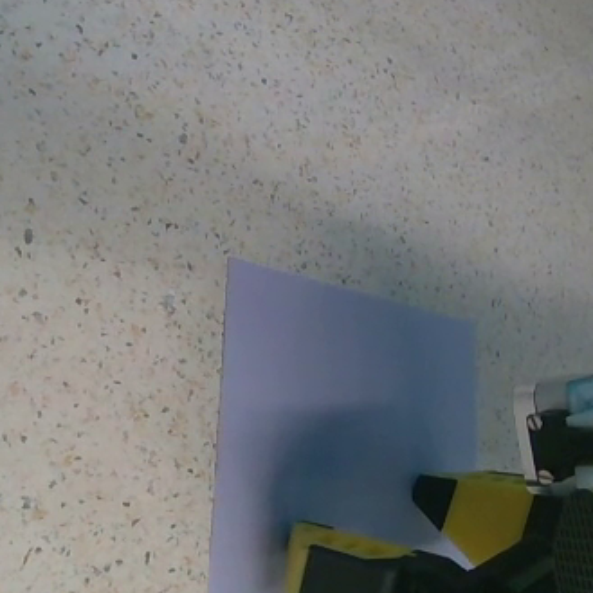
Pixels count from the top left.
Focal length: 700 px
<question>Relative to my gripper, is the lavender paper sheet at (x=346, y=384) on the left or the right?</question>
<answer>right</answer>
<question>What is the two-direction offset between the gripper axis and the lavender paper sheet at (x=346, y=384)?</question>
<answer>right: 6.2 cm, down: 13.6 cm</answer>
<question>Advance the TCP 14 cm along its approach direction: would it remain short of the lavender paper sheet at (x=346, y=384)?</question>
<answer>yes</answer>
